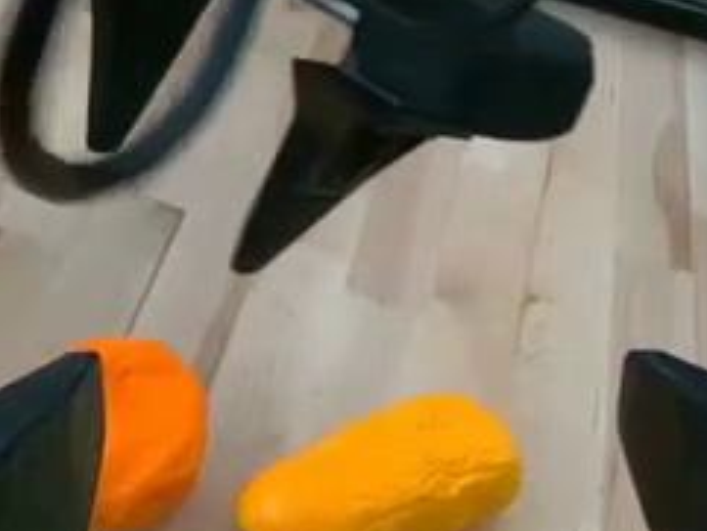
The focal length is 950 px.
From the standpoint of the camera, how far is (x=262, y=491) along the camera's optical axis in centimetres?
36.1

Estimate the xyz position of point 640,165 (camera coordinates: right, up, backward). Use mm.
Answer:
(168, 59, -570)

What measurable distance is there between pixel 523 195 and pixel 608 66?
0.483ft

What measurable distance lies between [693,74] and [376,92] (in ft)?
1.547

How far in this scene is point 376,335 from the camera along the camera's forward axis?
1.499 ft

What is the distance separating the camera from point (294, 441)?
16.28 inches

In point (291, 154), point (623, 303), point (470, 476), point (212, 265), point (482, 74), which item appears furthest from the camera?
point (623, 303)

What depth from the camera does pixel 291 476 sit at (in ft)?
1.188

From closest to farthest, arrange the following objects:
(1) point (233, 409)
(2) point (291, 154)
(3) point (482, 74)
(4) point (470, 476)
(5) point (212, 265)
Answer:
(3) point (482, 74), (2) point (291, 154), (4) point (470, 476), (1) point (233, 409), (5) point (212, 265)

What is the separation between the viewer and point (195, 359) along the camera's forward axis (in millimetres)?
428

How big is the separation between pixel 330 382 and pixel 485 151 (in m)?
0.188

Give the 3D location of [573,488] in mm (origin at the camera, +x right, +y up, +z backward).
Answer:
(95, -97, -428)

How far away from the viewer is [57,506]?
0.088 meters

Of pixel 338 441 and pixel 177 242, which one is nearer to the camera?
pixel 338 441

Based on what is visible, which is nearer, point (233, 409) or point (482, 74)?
point (482, 74)

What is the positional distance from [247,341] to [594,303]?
0.593 ft

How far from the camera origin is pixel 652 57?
0.641m

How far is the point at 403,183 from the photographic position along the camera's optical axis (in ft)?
1.713

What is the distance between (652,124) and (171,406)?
0.379 meters

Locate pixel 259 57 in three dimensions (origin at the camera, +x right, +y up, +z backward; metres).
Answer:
(-0.057, 0.125, -0.563)

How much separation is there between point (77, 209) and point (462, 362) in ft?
0.664

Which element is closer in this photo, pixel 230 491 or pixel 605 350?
pixel 230 491

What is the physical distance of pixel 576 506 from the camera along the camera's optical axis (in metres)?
0.422
